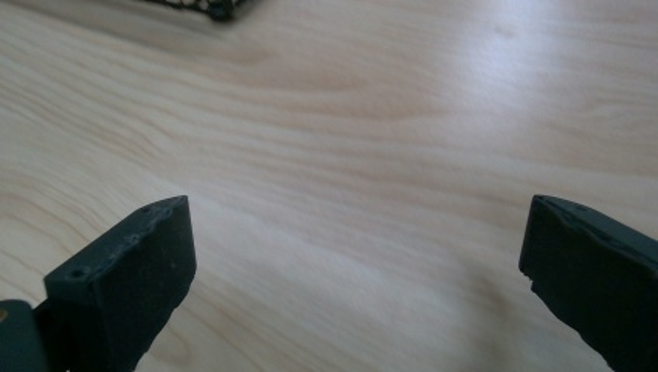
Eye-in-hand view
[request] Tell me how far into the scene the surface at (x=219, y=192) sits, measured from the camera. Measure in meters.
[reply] approx. 0.134m
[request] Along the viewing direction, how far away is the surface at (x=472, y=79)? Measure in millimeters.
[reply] approx. 160mm
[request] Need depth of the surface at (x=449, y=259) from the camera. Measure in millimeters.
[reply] approx. 115mm
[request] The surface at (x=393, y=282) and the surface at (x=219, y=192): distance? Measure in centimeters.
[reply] approx. 7.5cm
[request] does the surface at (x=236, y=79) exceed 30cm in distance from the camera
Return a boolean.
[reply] false
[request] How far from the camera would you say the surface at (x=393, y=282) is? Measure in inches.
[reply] approx. 4.4in
